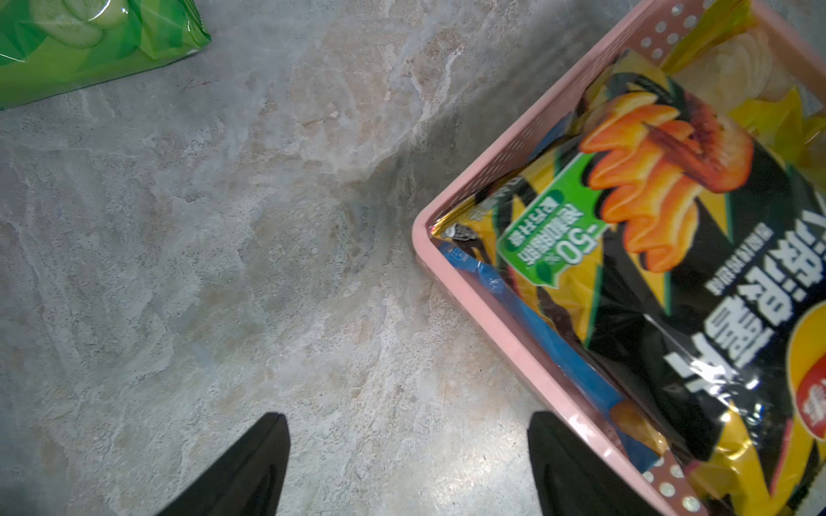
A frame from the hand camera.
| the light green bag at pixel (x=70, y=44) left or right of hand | left |
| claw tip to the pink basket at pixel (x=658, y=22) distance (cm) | 36.6 |
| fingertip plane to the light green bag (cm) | 18.7 |
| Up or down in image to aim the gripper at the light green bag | up |
